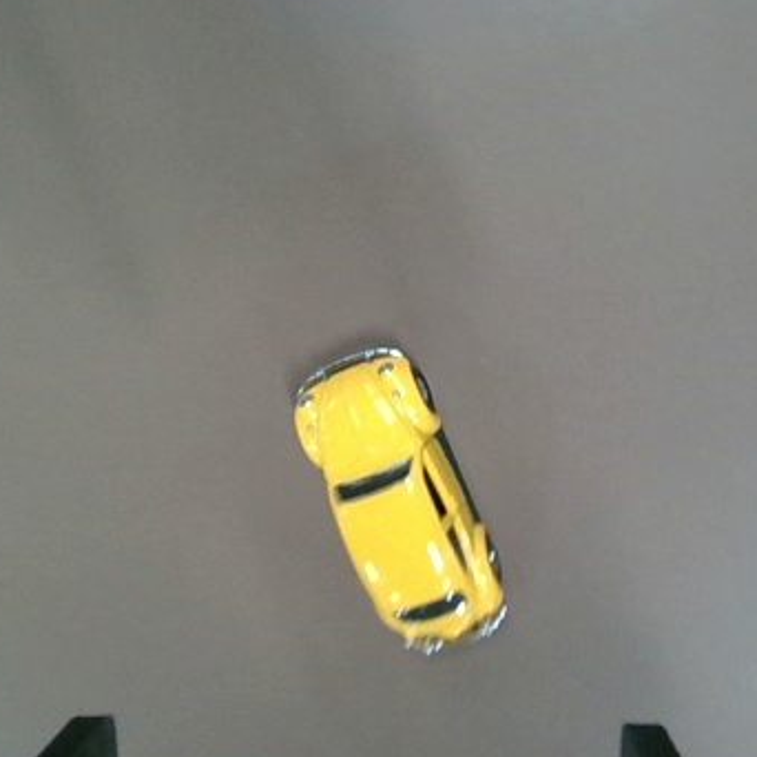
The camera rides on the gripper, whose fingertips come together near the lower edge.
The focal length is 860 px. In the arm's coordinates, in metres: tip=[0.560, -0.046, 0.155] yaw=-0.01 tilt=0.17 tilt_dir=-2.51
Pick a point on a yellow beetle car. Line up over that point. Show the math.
Yellow beetle car: pixel (419, 545)
Where the gripper would land: (448, 521)
Error right in the picture: about -0.010 m
Error up in the picture: about -0.006 m
Picture right, in the arm's axes = (cos(yaw), sin(yaw)) = (cos(-0.01), sin(-0.01)) = (1.000, -0.010)
Picture up, in the arm's axes = (-sin(yaw), cos(yaw)) = (0.010, 1.000)
Move = error right * picture right + error up * picture up = -0.010 * (1.000, -0.010) + (-0.006) * (0.010, 1.000) = (-0.010, -0.006) m
Goal = tip + move = (0.560, -0.046) + (-0.010, -0.006) = (0.550, -0.052) m
Length of the move = sqrt((-0.010)^2 + (-0.006)^2) = 0.012 m
Lined up before the move (within 0.02 m)? 0.012 < 0.02, so yes
